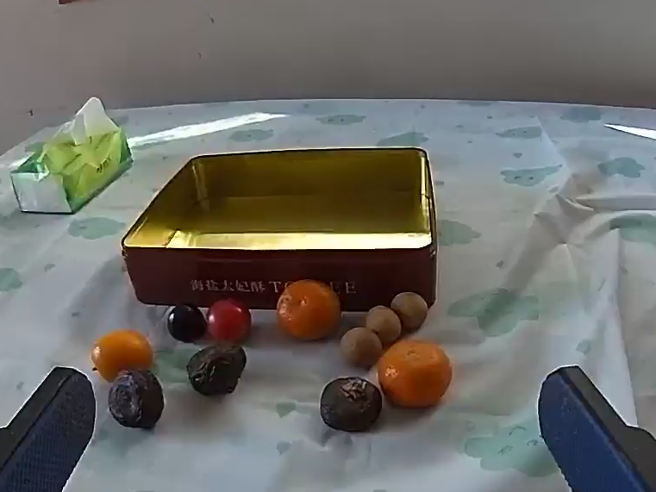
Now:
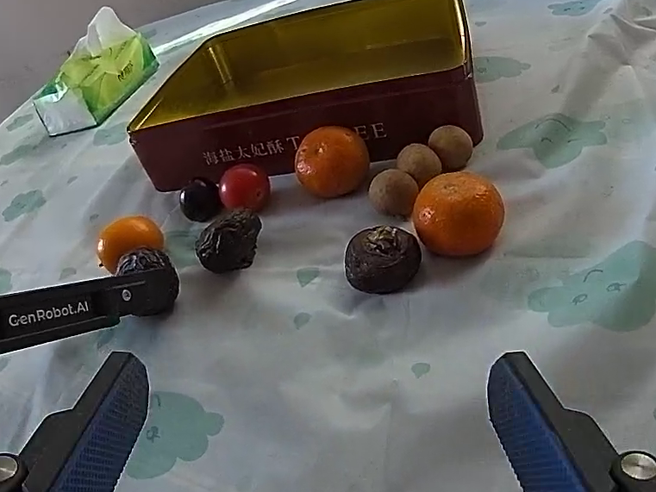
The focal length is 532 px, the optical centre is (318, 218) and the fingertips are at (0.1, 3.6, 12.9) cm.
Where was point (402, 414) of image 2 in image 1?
out of view
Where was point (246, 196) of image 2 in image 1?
[232, 330]
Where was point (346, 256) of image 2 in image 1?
[322, 399]
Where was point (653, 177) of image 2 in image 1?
[573, 355]
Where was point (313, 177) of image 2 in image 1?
[293, 324]
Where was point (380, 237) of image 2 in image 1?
[352, 388]
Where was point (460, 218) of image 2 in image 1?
[417, 379]
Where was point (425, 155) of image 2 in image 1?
[389, 317]
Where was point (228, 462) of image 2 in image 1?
out of view
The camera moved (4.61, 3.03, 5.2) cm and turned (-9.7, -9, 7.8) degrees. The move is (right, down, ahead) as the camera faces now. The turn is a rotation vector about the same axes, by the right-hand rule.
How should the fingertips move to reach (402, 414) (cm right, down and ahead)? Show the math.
Match in image 1: out of view, so can't triangulate
Depth ≈ 18.4 cm
Right of the camera ≈ 3.1 cm
Down from the camera ≈ 7.2 cm
Offset = (right, down, depth) - fingertips = (3.1, 7.2, 18.4) - (0.1, 3.6, 12.9) = (3.0, 3.6, 5.5) cm
Would closing now pinch that exact spot? no
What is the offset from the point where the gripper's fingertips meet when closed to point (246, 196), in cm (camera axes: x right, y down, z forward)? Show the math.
Match in image 1: (232, 330)
Lens distortion: small
Without the rotation = (232, 330) rotated by (9.7, 9, -7.8) degrees = (327, 242)
Disparity in x = 327 - 246 = 81 px
Pixels from centre = 327 - 318 = 9 px
Depth = (focal length · move right - pixels from centre · move ahead) / disparity = (532 · 4.61 - 9 · 5.2) / 81 = (2452.52 - 46.8) / 81 = 2405.72 / 81 = 29.7 cm
Right of the camera = (x - centre x) · depth / focal length = (246 - 318) · 29.7 / 532 = -4.0 cm
Down from the camera = (y - centre y) · depth / focal length = (196 - 218) · 29.7 / 532 = -1.2 cm
Offset = (right, down, depth) - fingertips = (-4.0, -1.2, 29.7) - (0.1, 3.6, 12.9) = (-4.1, -4.8, 16.8) cm
Would closing now pinch that exact spot? no
